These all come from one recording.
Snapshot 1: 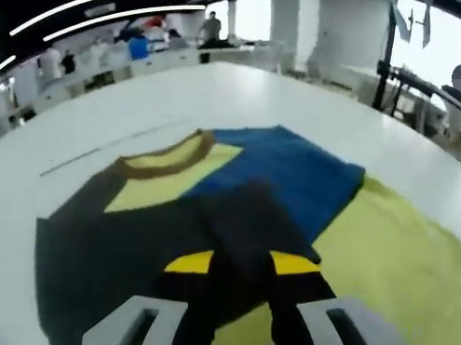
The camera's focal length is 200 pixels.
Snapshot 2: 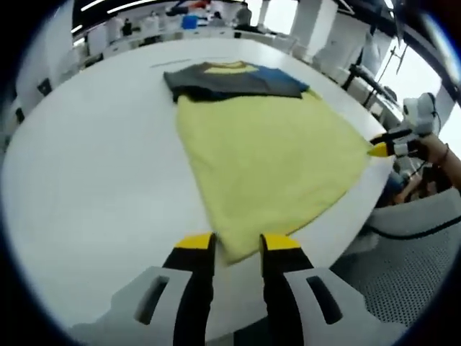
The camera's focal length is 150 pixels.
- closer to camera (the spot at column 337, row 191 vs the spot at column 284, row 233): the spot at column 284, row 233
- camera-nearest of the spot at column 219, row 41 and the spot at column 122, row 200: the spot at column 122, row 200
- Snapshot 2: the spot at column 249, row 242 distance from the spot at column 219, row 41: 979 millimetres
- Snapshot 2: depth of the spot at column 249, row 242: 121 millimetres
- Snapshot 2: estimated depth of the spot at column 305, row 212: 145 millimetres
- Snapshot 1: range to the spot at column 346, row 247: 130 millimetres
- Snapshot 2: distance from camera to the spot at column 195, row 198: 137 millimetres
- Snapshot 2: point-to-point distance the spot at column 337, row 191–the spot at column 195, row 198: 172 millimetres
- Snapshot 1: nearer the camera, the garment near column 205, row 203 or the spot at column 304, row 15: the garment near column 205, row 203
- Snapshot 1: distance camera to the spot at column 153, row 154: 232 millimetres
